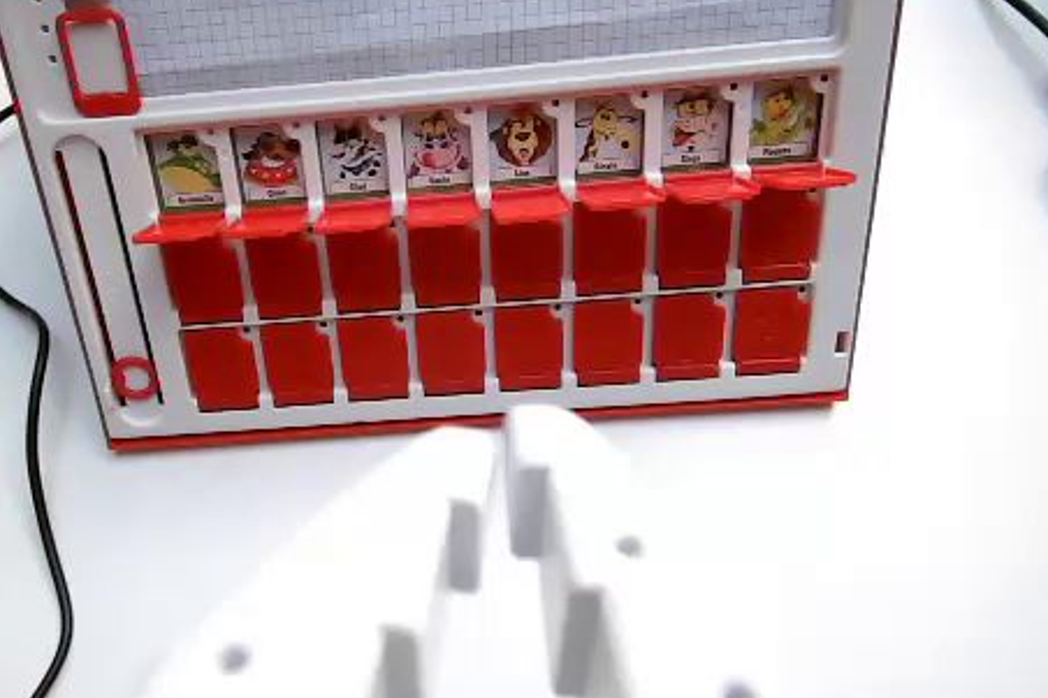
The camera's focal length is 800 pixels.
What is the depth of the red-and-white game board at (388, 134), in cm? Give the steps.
Actual span: about 30.8 cm
Endpoints: (26, 134), (882, 134)
Span in pixels = 882 - 26 = 856 px
Depth = focal length * actual span / span in pixels = 800 * 30.8 / 856 = 28.8 cm
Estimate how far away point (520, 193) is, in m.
0.30
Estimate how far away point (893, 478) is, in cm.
32.4
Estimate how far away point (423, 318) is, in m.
0.32
